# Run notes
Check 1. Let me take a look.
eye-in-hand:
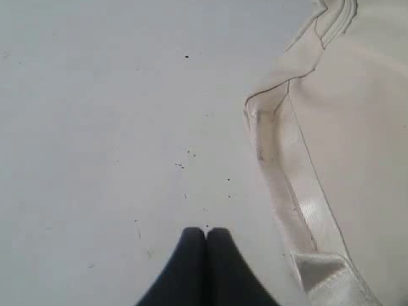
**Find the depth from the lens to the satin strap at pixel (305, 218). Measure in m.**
0.251 metres

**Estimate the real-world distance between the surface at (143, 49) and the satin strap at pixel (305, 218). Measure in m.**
0.279 metres

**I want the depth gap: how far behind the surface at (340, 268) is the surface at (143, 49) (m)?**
0.231 metres

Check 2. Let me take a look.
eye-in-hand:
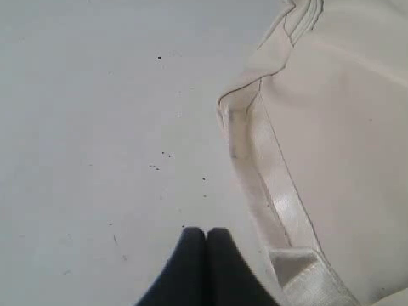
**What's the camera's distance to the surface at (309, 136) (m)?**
0.263 metres

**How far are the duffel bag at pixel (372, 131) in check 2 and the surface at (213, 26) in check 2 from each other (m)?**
0.290 metres

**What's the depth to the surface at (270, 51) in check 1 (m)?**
0.437 metres

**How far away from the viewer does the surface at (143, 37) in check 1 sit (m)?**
0.468 metres

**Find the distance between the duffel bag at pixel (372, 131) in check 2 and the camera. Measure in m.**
0.235 metres

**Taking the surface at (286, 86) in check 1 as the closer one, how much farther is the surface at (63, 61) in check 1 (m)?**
0.108 metres

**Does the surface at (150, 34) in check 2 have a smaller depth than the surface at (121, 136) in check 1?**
No

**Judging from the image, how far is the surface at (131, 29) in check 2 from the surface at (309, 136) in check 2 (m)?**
0.294 metres

